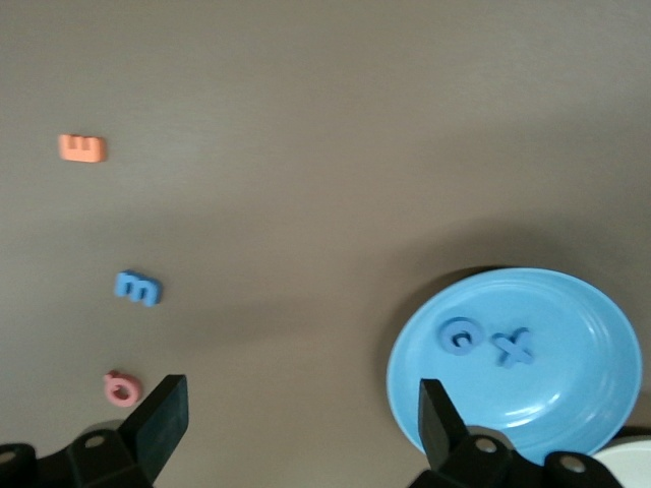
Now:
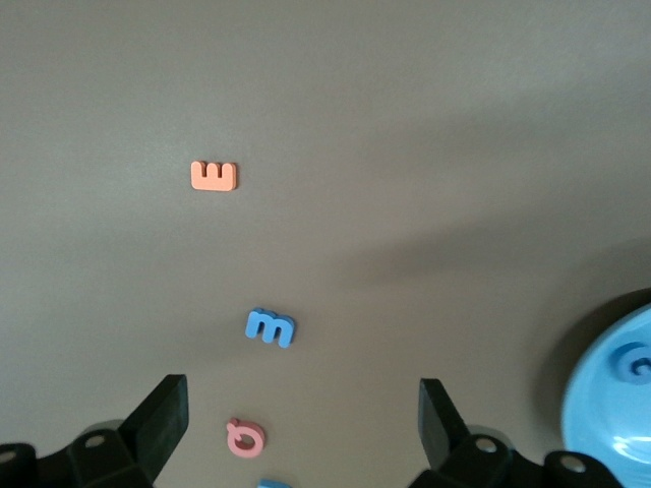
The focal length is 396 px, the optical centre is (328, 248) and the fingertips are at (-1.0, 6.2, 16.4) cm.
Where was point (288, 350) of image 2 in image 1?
[154, 308]
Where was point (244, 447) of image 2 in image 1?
[121, 397]
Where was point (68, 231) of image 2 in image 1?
out of view
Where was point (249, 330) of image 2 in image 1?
[118, 290]
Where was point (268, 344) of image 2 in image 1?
[135, 303]
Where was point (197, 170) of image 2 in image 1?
[67, 142]
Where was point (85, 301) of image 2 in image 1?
out of view
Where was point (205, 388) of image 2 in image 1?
[83, 343]
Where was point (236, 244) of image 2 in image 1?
[105, 211]
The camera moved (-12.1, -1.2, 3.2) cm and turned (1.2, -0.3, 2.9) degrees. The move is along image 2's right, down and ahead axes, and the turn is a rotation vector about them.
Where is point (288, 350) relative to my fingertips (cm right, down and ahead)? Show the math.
Match in image 1: (154, 308)
Lens distortion: small
Corrected for the turn = (154, 308) rotated by (-1.2, 0.3, -2.9) degrees = (159, 325)
Shift in x = 159 - 288 = -129 px
Pixels from centre = 159 - 328 = -169 px
Depth = (focal length * move right - pixels from centre * move ahead) / shift = (396 * (-12.1) - (-169) * 3.2) / (-129) = (-4791.6 - (-540.8)) / (-129) = -4250.8 / (-129) = 33.0 cm
Right of the camera = (x - centre x) * depth / focal length = (288 - 328) * 33.0 / 396 = -3.3 cm
Down from the camera = (y - centre y) * depth / focal length = (350 - 248) * 33.0 / 396 = 8.5 cm
Offset = (right, down, depth) - fingertips = (-3.3, 8.5, 33.0) - (-1.0, 6.2, 16.4) = (-2.3, 2.3, 16.6) cm
Between the fingers? no
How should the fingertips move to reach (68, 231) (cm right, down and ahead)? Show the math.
Match in image 1: out of view, so can't triangulate
Depth by eye: about 31.5 cm
Right of the camera: about -21.0 cm
Down from the camera: about -1.4 cm
Offset = (right, down, depth) - fingertips = (-21.0, -1.4, 31.5) - (-1.0, 6.2, 16.4) = (-20.0, -7.6, 15.1) cm
Between the fingers? no
